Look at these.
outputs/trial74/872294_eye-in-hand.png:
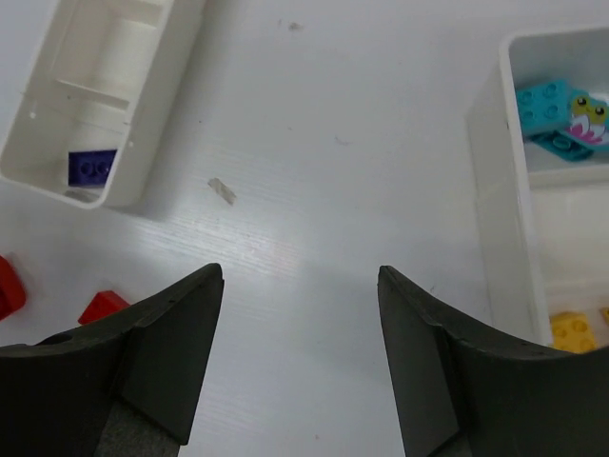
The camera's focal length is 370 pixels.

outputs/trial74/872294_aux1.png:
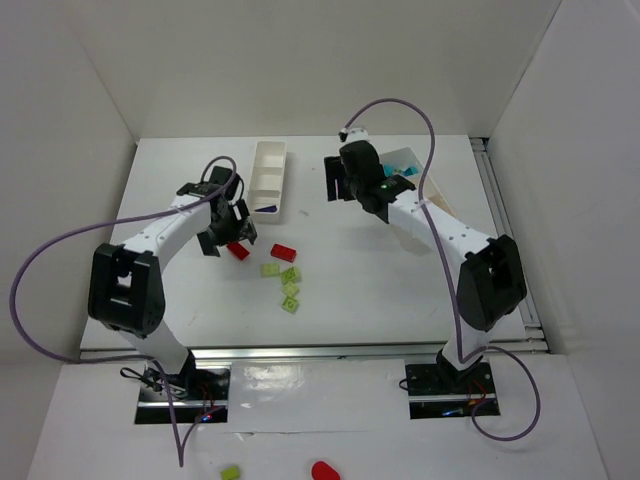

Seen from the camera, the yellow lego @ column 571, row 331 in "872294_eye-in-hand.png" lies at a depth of 28.8 centimeters.
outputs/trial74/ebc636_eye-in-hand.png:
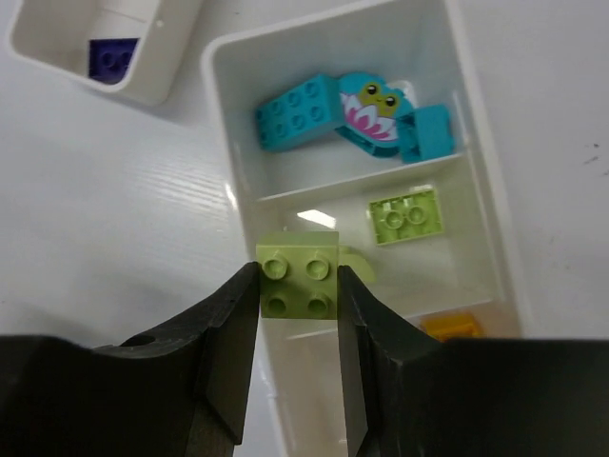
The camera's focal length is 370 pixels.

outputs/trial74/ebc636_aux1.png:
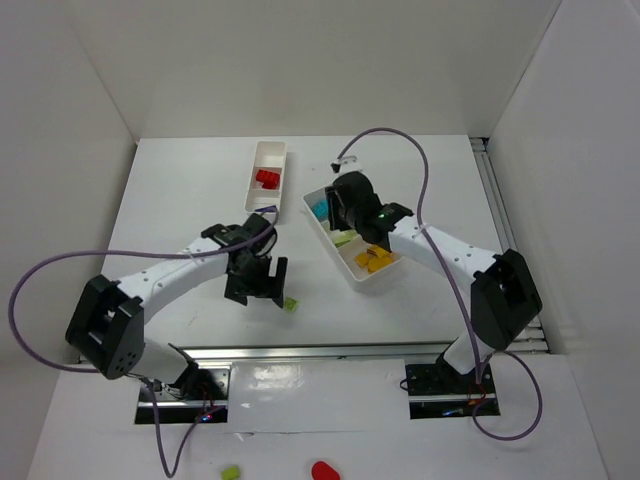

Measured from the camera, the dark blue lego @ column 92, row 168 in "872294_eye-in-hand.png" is 33.1 centimeters away.
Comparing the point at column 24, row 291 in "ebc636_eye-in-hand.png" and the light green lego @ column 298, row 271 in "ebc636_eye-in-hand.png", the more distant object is the point at column 24, row 291 in "ebc636_eye-in-hand.png".
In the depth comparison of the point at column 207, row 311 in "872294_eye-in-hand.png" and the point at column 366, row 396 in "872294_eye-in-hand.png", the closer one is the point at column 207, row 311 in "872294_eye-in-hand.png".
